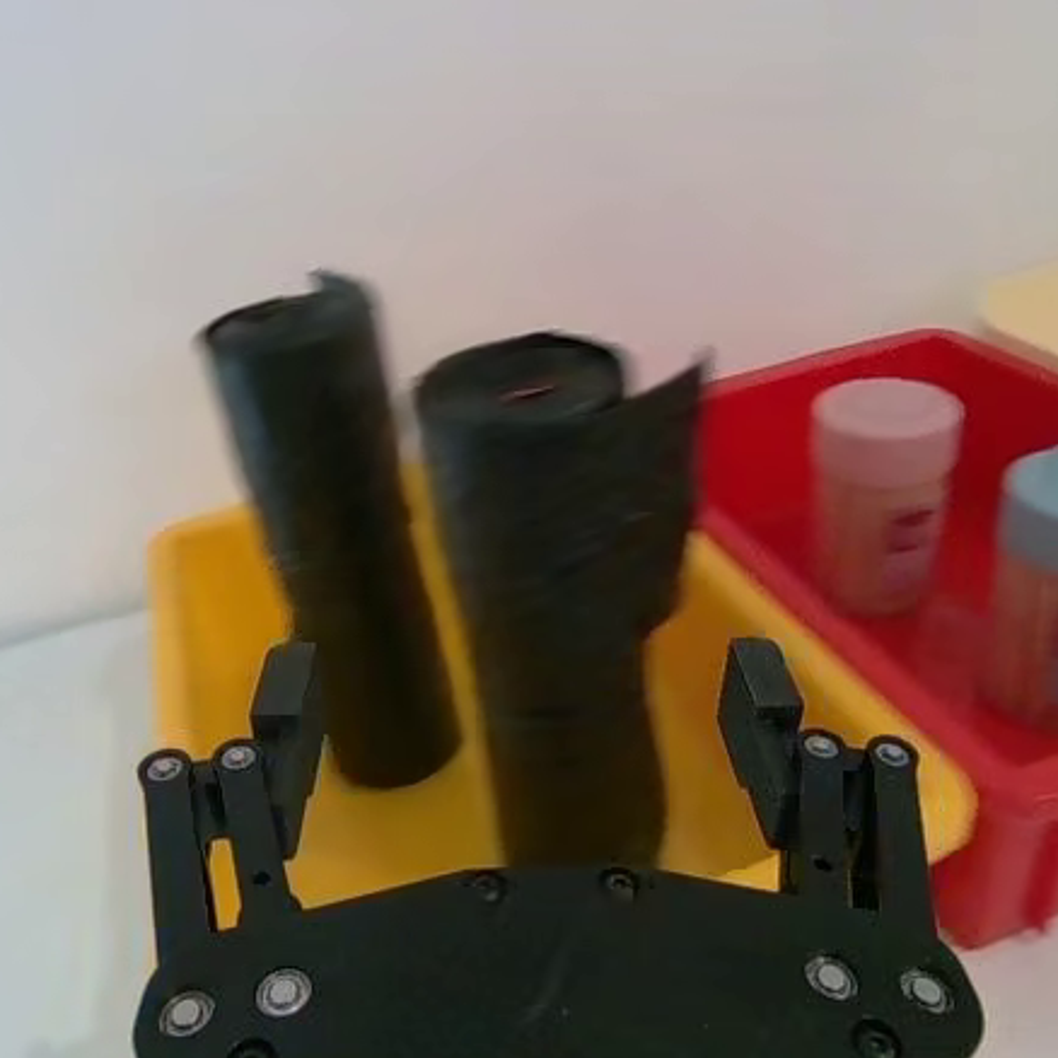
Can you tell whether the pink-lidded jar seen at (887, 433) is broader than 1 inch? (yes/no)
yes

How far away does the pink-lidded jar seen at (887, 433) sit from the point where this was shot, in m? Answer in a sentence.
The pink-lidded jar seen at (887, 433) has a depth from the camera of 0.333 meters.

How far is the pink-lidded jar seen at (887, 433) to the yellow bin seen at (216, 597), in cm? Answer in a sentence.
The segment joining the pink-lidded jar seen at (887, 433) and the yellow bin seen at (216, 597) has a length of 25.9 centimeters.

